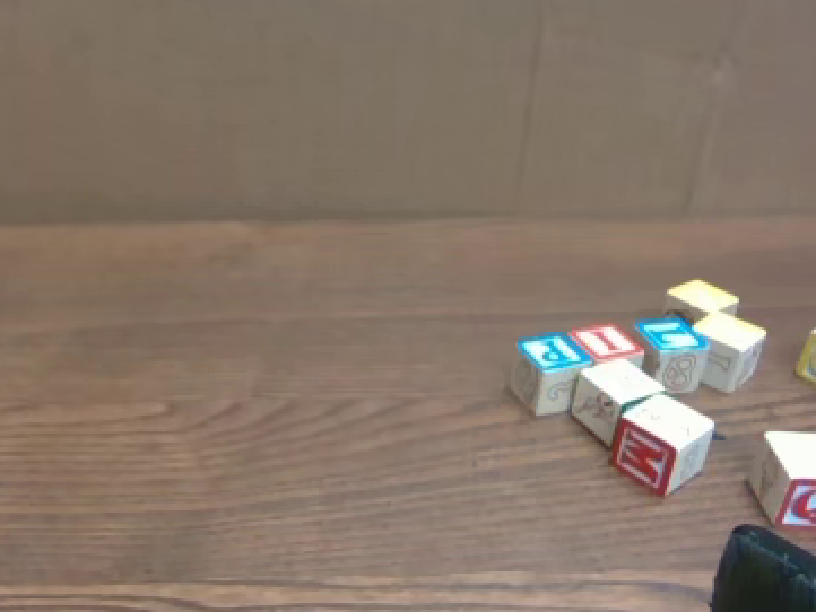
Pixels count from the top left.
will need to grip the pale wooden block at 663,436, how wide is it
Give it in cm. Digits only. 4.0
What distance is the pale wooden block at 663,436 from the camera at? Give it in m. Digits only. 0.329
